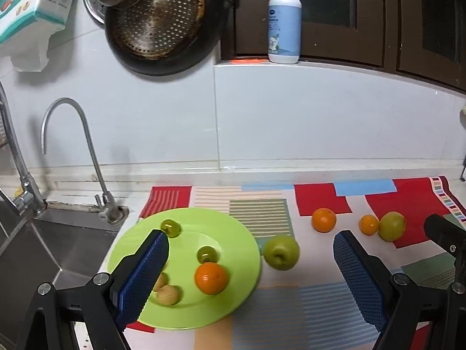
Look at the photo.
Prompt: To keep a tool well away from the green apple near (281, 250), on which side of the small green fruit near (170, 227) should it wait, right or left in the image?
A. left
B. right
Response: A

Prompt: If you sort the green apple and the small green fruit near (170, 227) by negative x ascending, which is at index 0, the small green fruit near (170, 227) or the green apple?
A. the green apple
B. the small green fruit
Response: A

